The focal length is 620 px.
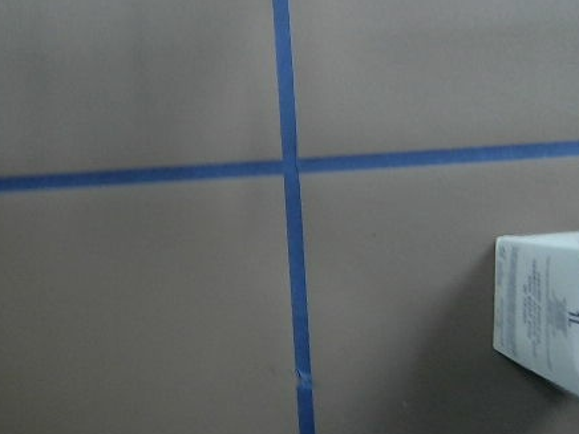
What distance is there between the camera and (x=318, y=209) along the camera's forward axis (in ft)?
1.261

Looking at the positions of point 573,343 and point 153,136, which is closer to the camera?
point 573,343

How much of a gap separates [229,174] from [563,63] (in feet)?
0.720

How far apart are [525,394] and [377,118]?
19.7cm

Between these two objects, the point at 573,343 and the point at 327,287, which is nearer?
the point at 573,343

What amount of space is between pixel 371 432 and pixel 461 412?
0.058 metres

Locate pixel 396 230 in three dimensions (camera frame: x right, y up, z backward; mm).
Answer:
(67, -8, -386)

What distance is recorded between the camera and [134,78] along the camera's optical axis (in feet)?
1.236

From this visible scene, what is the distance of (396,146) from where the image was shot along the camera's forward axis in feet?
1.259

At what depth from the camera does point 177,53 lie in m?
0.377

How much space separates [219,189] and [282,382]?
12.7cm

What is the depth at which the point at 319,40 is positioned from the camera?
14.93 inches

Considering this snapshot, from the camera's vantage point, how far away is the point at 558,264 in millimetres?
307

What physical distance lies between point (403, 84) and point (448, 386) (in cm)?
19.2

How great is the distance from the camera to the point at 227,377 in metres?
0.387

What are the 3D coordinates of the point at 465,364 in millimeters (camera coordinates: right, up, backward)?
(110, -92, -392)

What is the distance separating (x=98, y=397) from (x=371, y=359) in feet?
0.562

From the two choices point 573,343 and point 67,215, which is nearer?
point 573,343

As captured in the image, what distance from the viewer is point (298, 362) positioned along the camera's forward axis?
0.388 m

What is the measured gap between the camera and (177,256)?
0.383 meters

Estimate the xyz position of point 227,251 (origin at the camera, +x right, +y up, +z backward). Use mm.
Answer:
(-38, -21, -384)
